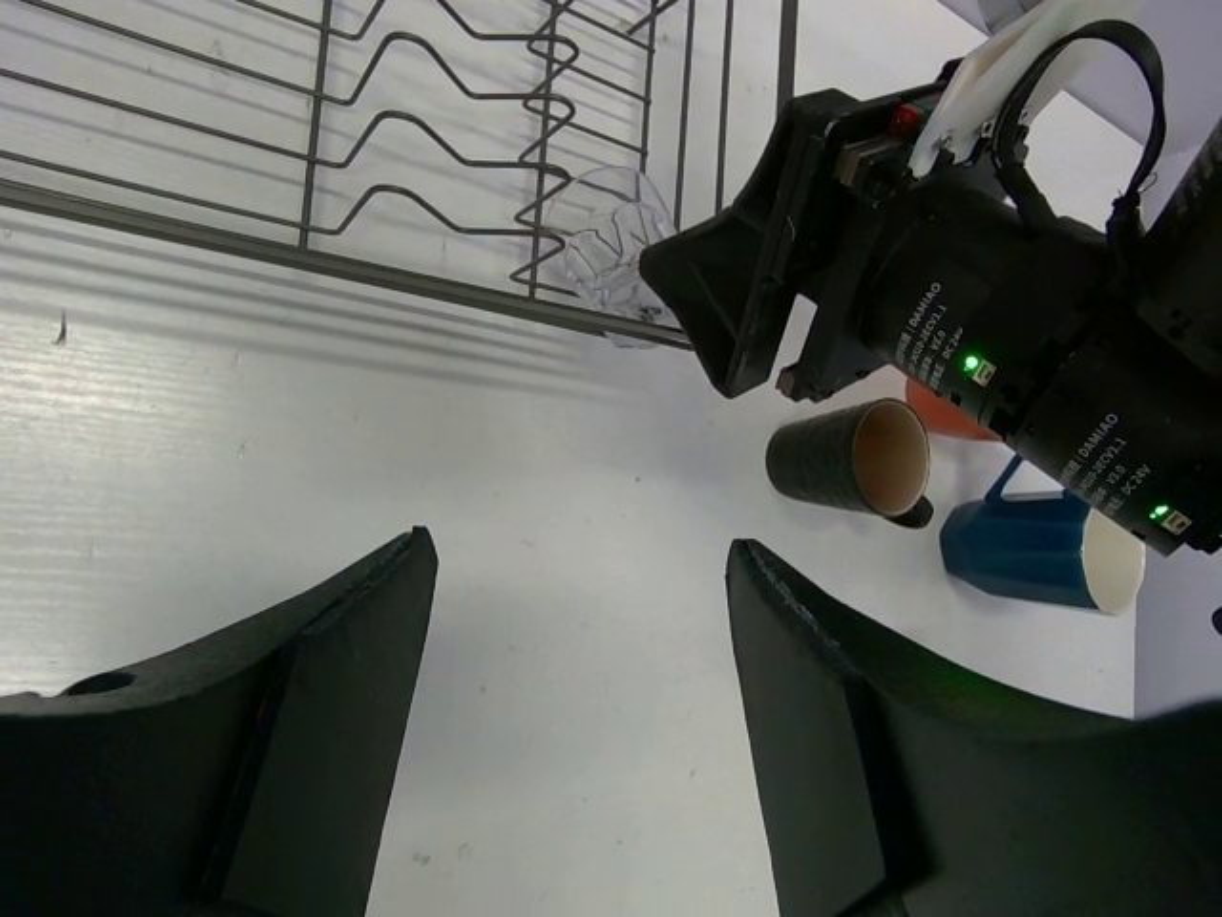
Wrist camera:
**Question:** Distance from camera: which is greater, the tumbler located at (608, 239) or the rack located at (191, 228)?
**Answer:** The tumbler

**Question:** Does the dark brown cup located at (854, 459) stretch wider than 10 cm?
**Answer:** No

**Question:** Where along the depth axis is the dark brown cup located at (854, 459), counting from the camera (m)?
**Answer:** 0.413 m

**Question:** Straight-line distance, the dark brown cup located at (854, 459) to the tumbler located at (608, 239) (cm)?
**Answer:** 18.4 cm

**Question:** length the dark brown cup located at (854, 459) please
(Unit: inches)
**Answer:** 3.8 in

